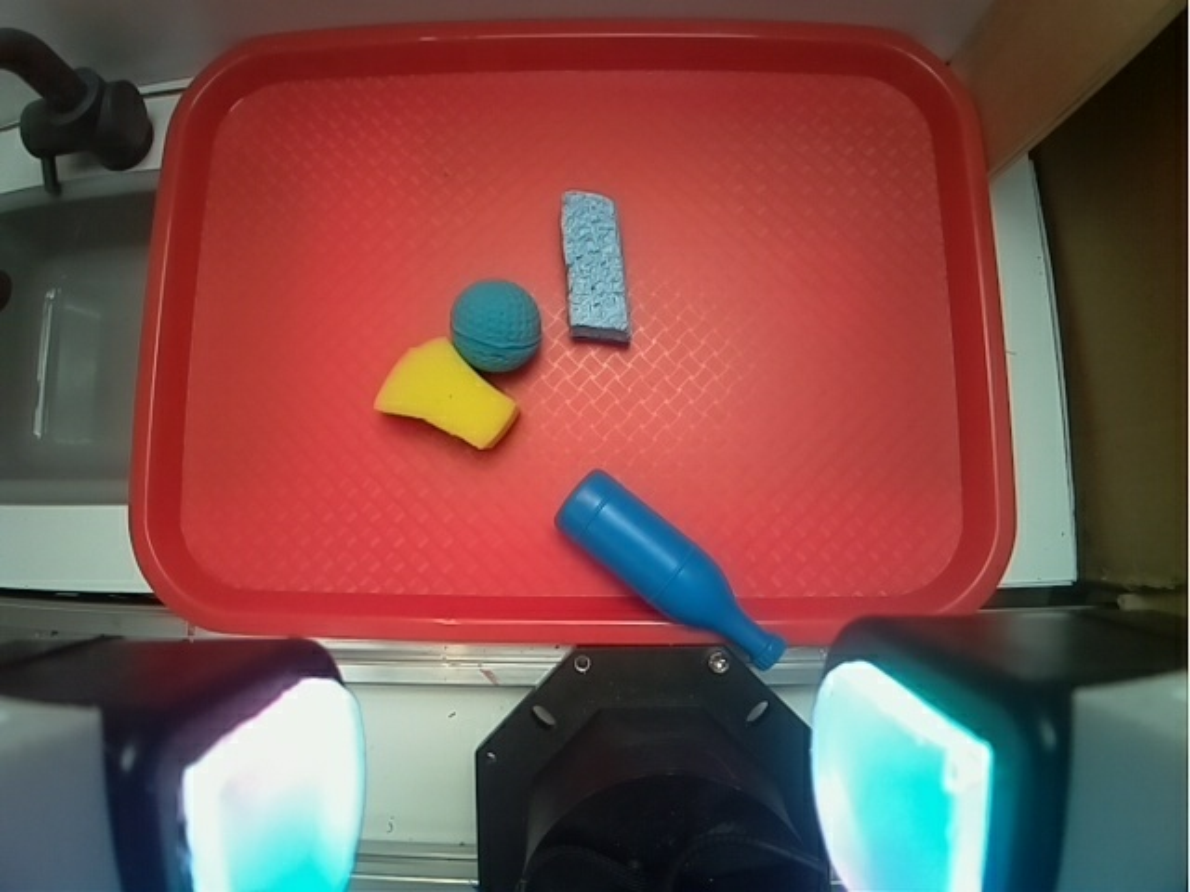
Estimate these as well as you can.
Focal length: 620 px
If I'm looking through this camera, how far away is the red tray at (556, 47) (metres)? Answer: 0.309 metres
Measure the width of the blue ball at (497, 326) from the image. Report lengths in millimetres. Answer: 39 millimetres
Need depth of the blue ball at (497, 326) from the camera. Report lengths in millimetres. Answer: 271 millimetres
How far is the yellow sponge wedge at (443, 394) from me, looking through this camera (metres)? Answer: 0.271 metres
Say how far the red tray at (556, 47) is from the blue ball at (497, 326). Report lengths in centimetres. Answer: 16.1 centimetres
